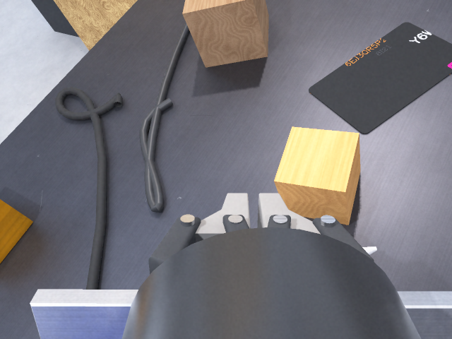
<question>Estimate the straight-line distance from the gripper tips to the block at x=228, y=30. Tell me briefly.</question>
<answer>17.4 centimetres.</answer>
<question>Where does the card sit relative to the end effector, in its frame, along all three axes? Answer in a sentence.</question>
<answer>9.1 centimetres right, 2.1 centimetres up and 12.7 centimetres forward to get there.</answer>
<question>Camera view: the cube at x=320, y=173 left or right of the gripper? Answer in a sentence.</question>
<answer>I'm going with right.</answer>
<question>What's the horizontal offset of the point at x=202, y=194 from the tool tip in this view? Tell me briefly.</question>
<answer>2.5 centimetres left or so.</answer>
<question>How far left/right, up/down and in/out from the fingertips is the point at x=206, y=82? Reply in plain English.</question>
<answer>2.5 centimetres left, 0.5 centimetres up and 17.2 centimetres forward from the fingertips.</answer>
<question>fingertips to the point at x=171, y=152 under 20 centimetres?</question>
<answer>Yes.</answer>
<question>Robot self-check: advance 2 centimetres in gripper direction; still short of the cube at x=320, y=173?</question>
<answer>Yes.</answer>
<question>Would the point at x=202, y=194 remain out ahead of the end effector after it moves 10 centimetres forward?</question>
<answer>No.</answer>
